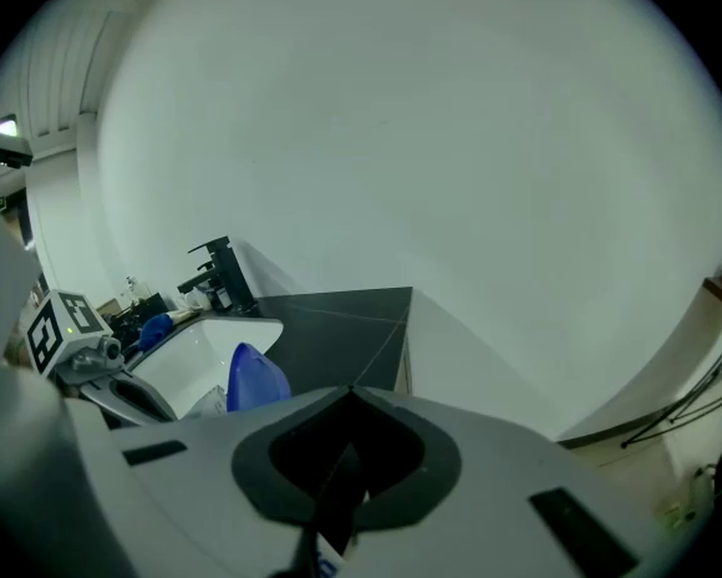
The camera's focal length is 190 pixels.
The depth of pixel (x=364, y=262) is 33 cm.
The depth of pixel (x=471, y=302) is 30 cm.
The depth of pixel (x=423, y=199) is 26 cm.
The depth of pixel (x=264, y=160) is 29 cm.
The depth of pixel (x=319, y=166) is 28 cm.
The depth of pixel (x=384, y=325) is 24 cm.
